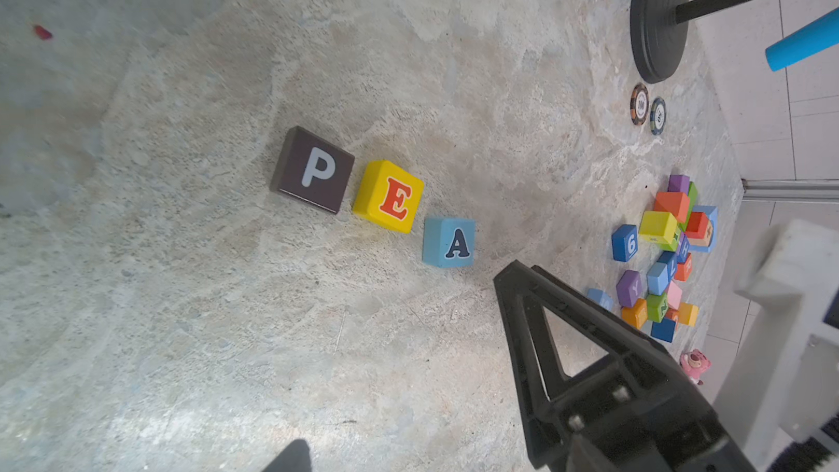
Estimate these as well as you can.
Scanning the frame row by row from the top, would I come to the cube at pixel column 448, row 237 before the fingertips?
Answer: yes
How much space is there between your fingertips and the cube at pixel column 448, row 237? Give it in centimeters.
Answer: 13.1
